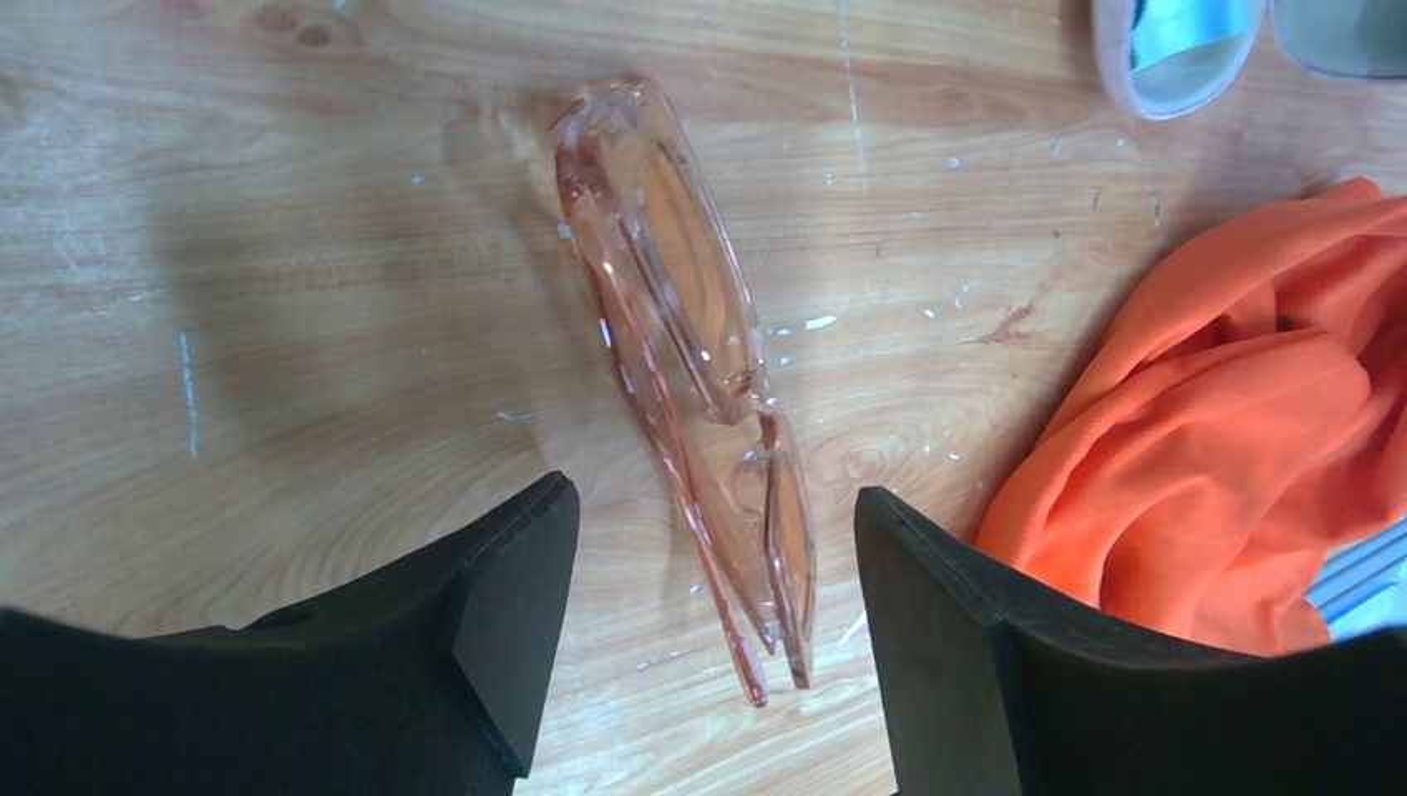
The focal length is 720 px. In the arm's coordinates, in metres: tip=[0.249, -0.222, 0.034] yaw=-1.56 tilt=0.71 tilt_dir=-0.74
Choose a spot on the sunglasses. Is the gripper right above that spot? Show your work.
Sunglasses: pixel (687, 357)
Spot straight below the gripper: (675, 461)
Error right in the image ≈ -0.002 m
Error up in the image ≈ 0.028 m
Image right, in the arm's axes = (cos(yaw), sin(yaw)) = (cos(-1.56), sin(-1.56)) = (0.011, -1.000)
Image up, in the arm's axes = (-sin(yaw), cos(yaw)) = (1.000, 0.011)
Move = error right * image right + error up * image up = -0.002 * (0.011, -1.000) + 0.028 * (1.000, 0.011) = (0.028, 0.002) m
New position = tip + move = (0.249, -0.222) + (0.028, 0.002) = (0.277, -0.220) m
Length of the move = sqrt(0.028^2 + 0.002^2) = 0.028 m
Lined up (within 0.02 m)? 0.028 >= 0.02, so no
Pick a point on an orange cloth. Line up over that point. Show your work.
Orange cloth: pixel (1228, 431)
Spot straight below the gripper: (675, 461)
Error right in the image ≈ 0.190 m
Error up in the image ≈ -0.021 m, ignoring height (the point only appears above the landing spot because of the viewpoint)
Image right, in the arm's axes = (cos(yaw), sin(yaw)) = (cos(-1.56), sin(-1.56)) = (0.011, -1.000)
Image up, in the arm's axes = (-sin(yaw), cos(yaw)) = (1.000, 0.011)
Move = error right * image right + error up * image up = 0.190 * (0.011, -1.000) + (-0.021) * (1.000, 0.011) = (-0.019, -0.190) m
New position = tip + move = (0.249, -0.222) + (-0.019, -0.190) = (0.230, -0.412) m
Length of the move = sqrt((-0.019)^2 + (-0.190)^2) = 0.191 m
Lined up before the move (within 0.02 m)? 0.191 >= 0.02, so no
